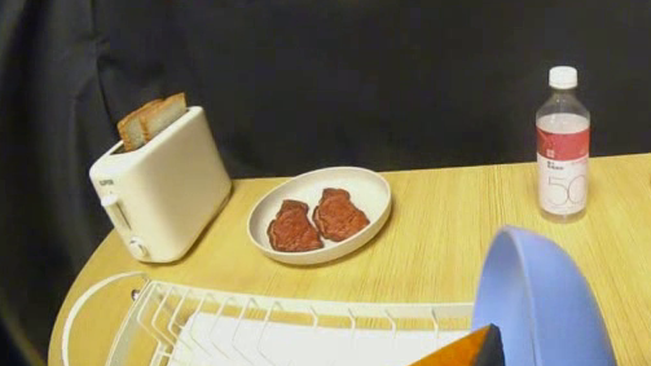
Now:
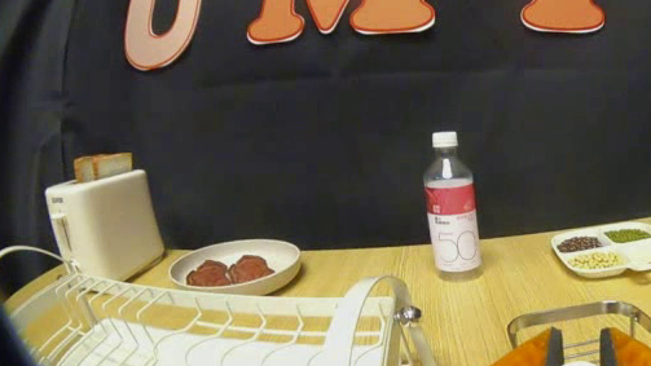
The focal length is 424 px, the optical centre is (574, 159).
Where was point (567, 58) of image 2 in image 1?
out of view
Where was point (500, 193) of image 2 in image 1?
[596, 109]
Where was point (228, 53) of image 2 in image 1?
out of view
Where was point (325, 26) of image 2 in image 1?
out of view
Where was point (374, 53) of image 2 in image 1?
out of view
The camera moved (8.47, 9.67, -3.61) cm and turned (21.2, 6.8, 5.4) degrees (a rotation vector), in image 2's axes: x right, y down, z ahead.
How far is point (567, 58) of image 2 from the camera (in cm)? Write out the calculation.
Same point in image 1: out of view, so can't triangulate
Depth: about 73.3 cm
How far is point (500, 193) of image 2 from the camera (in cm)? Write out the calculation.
Same point in image 1: (596, 109)
Lens distortion: too large to triangulate
Depth: about 71.9 cm
